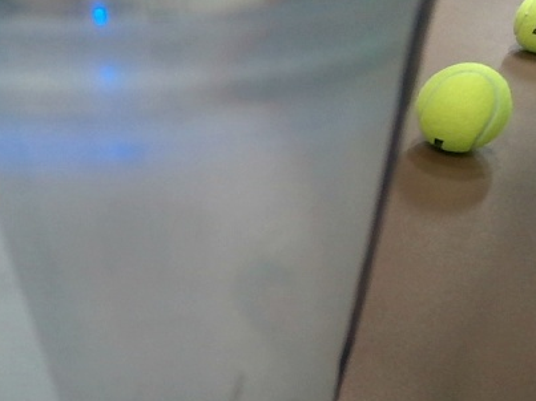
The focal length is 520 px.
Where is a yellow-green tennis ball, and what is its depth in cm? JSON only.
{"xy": [464, 104], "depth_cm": 37.7}
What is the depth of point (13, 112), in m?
0.07
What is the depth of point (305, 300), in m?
0.15
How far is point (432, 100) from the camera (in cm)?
39.4
